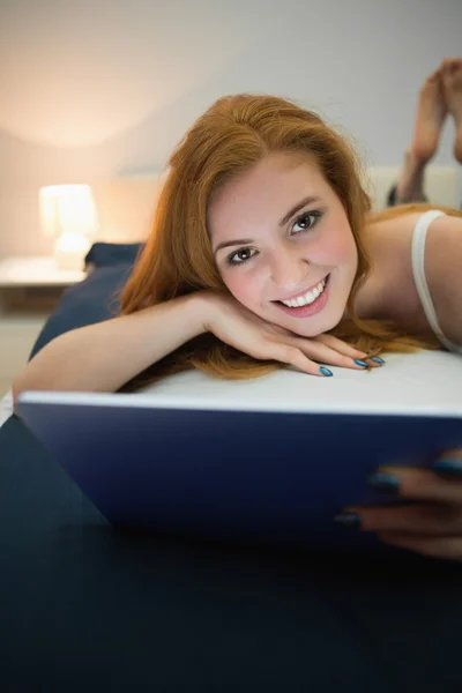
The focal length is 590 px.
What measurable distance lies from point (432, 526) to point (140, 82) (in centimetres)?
250

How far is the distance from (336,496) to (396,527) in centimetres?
7

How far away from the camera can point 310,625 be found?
61 cm

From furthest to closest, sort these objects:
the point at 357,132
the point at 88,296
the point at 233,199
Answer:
the point at 357,132 → the point at 88,296 → the point at 233,199

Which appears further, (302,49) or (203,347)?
(302,49)

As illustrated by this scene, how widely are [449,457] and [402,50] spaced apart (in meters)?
2.50

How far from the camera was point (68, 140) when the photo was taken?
2766 millimetres

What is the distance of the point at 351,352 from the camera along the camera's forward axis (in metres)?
0.96

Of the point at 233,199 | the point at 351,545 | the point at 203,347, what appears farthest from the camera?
the point at 203,347

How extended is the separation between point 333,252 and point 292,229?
0.08 m

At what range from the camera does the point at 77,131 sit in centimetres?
275

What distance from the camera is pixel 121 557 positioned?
72 cm

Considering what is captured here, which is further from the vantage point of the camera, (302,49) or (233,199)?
(302,49)

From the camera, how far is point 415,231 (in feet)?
3.52

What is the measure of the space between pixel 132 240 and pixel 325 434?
2185mm

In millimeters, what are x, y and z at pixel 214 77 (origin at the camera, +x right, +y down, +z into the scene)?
(-75, -1200, 2613)

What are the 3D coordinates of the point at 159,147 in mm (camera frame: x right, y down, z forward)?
(-326, -915, 2688)

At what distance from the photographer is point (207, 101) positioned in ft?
8.66

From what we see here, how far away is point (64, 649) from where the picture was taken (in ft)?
1.99

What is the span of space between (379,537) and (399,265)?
61cm

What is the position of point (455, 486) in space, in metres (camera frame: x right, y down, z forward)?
(0.22, 0.14, 0.56)

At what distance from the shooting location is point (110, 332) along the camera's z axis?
1005 millimetres
